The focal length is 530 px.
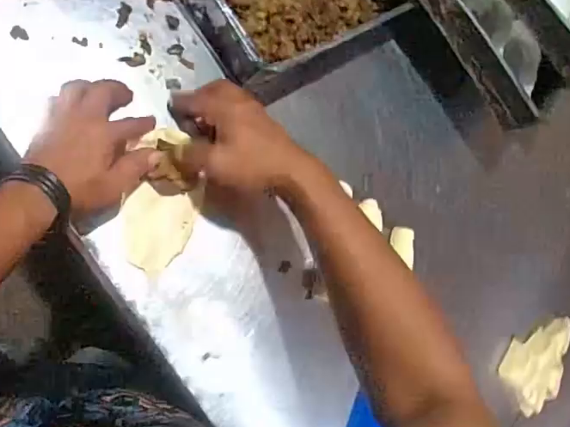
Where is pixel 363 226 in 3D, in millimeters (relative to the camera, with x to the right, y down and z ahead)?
(61, 9, 401)

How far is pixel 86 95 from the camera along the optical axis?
1.386 feet

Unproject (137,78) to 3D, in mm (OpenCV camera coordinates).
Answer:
(-136, -132, 487)

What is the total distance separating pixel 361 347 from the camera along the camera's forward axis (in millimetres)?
378

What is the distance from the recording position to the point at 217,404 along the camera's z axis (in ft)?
1.604

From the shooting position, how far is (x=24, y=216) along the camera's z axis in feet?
1.067

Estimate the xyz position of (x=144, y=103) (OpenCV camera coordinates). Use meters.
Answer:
(-0.128, -0.106, 0.483)

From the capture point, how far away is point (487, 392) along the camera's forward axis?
65.1cm

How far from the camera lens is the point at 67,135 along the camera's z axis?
39.3 cm

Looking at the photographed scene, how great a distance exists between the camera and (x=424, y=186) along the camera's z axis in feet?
2.101

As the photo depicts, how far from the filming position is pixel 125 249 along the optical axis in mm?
462

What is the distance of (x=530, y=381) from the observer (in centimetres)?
67.1
